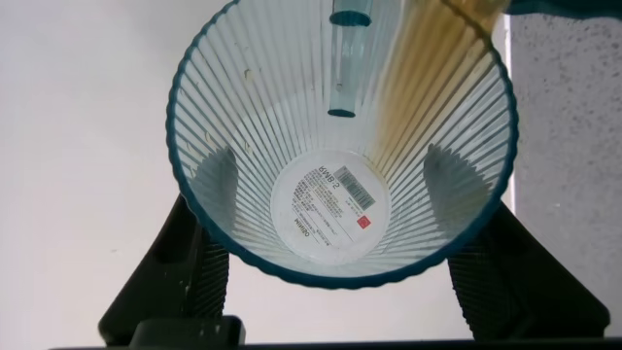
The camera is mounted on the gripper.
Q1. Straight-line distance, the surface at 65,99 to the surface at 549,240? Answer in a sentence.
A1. The surface at 65,99 and the surface at 549,240 sit about 0.603 metres from each other.

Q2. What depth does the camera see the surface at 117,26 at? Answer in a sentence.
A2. The surface at 117,26 is at a depth of 0.290 metres.

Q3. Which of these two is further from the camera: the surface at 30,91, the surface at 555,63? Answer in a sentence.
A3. Of the surface at 30,91 and the surface at 555,63, the one with the larger depth is the surface at 30,91.

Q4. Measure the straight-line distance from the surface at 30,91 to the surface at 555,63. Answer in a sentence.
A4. From the surface at 30,91 to the surface at 555,63 it is 0.464 metres.

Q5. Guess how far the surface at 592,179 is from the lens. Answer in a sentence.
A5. The camera sees the surface at 592,179 at a depth of 0.280 metres.

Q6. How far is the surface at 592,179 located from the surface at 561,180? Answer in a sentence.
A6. The segment joining the surface at 592,179 and the surface at 561,180 has a length of 0.038 metres.

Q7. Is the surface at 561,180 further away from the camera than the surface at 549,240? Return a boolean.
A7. False

